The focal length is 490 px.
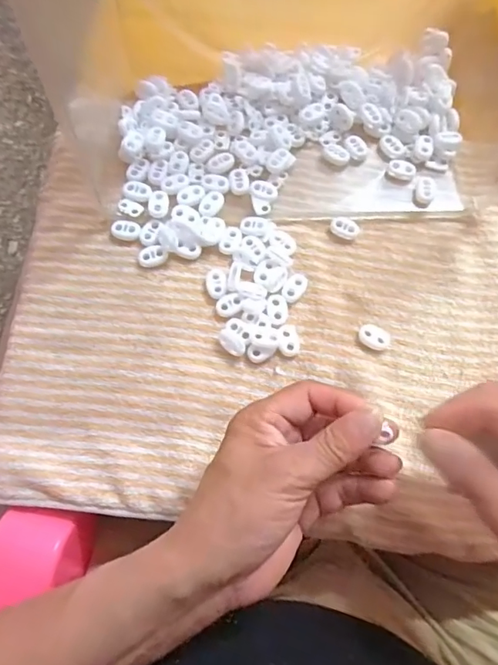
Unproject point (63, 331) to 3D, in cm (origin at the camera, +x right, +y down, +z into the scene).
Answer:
(-13.6, -0.1, 36.2)

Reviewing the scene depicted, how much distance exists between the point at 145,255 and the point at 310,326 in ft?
0.440

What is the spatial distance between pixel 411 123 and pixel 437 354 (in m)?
0.187

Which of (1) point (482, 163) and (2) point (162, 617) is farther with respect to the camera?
(1) point (482, 163)

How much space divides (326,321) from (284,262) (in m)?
0.054

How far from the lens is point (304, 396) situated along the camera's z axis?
11.28 inches

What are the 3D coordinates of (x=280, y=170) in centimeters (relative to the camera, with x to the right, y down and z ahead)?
(2.4, -12.7, 38.6)

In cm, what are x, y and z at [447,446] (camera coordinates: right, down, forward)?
(10.0, 5.8, 25.0)

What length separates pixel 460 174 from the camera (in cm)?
39.1

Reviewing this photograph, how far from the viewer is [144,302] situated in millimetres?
371

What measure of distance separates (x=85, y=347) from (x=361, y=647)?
0.283m

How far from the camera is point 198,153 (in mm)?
396

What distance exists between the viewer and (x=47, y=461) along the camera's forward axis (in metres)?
0.335

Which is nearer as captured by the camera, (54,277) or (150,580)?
(150,580)

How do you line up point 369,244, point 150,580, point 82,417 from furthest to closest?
point 369,244 → point 82,417 → point 150,580

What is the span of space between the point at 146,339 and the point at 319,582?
0.218m

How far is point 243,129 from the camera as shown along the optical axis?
1.318 ft

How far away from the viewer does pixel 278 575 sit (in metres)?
0.277

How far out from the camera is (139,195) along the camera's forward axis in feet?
1.248

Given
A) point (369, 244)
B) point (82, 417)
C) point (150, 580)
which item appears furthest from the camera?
point (369, 244)

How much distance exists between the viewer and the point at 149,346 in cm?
36.1

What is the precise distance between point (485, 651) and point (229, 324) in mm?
298

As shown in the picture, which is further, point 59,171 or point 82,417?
point 59,171
